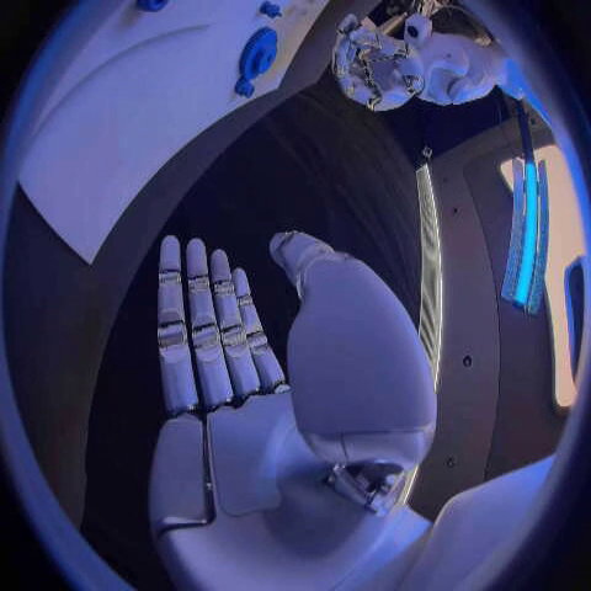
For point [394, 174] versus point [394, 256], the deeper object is point [394, 174].
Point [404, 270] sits 1.3 m from the camera.
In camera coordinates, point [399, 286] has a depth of 1.2 m.
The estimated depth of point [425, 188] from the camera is 1.8 m.
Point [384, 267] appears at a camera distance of 1.1 m.
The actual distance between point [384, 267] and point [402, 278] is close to 0.3 m.
